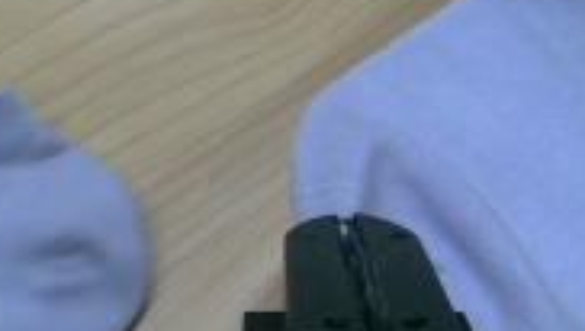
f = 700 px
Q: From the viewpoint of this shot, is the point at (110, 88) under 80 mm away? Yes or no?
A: no
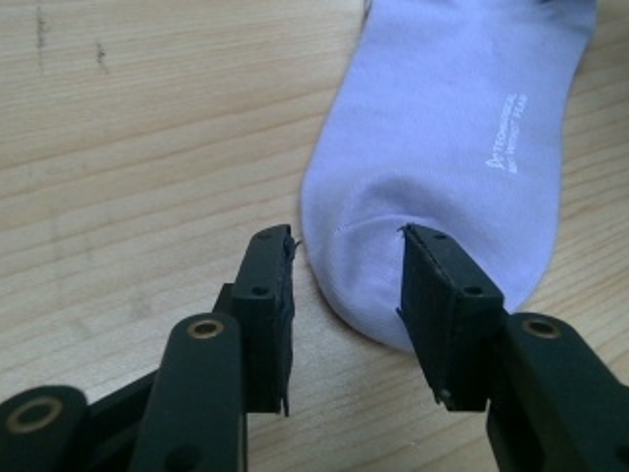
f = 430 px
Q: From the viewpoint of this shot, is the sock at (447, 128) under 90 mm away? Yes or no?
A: no
